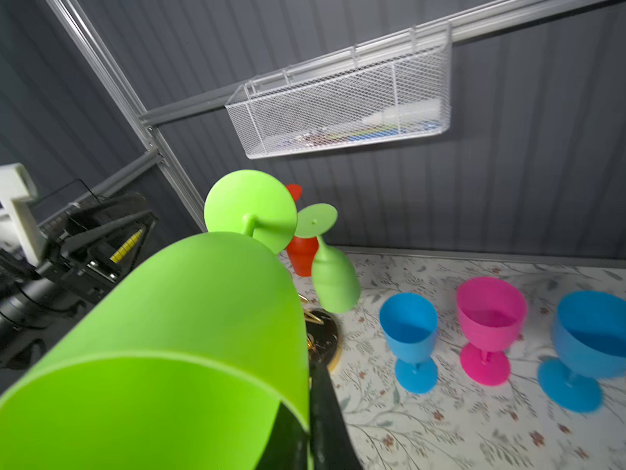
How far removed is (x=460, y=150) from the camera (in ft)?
1.710

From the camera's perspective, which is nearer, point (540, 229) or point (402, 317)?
point (402, 317)

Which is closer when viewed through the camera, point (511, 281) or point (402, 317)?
point (402, 317)

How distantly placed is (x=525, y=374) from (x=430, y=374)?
0.479 ft

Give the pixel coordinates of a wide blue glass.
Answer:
(603, 338)

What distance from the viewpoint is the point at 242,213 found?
0.592ft

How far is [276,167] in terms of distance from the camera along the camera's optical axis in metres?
0.728

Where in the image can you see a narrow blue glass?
(407, 325)

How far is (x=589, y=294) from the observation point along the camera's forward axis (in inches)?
13.41

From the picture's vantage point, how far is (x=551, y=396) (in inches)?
16.25

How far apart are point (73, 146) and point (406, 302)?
0.849 m

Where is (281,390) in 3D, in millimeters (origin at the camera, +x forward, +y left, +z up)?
(64, 8, -35)

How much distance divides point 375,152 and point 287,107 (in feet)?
0.753

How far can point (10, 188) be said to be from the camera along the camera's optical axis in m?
0.233

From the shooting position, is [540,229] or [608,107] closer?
[608,107]

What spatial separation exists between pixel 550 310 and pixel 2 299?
2.588ft

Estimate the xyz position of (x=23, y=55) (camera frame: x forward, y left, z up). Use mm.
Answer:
(567, 644, 375)

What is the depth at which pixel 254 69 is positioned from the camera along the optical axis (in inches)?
22.27

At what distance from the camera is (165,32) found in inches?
23.13
